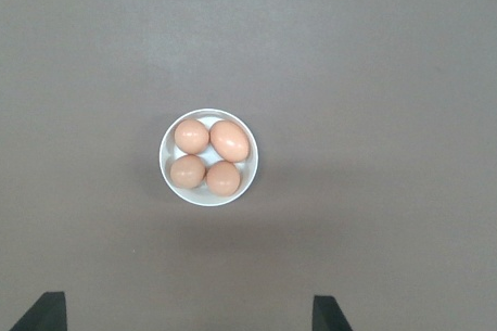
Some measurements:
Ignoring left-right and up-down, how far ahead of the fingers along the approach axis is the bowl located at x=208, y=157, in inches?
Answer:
14.9 in.
